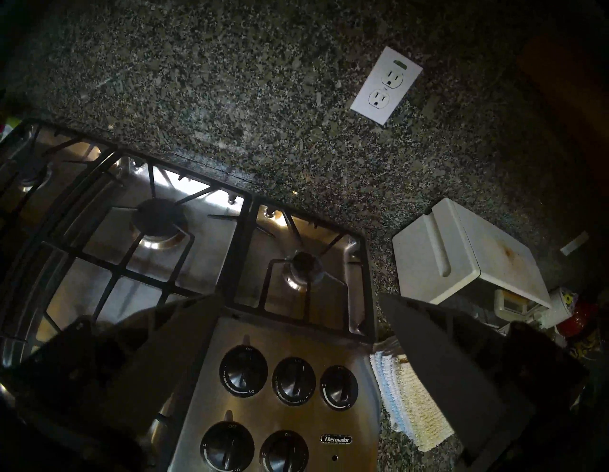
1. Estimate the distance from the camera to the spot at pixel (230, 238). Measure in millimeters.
411 mm
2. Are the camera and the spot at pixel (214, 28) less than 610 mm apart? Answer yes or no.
yes
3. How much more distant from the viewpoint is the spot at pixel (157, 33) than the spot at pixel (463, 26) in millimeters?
56 mm
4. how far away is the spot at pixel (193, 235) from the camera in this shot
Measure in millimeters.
384 mm
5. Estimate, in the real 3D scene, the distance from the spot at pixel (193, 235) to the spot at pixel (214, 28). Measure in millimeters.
334 mm
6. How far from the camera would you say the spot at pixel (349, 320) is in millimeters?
407 mm
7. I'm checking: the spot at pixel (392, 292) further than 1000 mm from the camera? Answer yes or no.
no
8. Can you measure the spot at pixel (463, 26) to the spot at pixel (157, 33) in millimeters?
480 mm
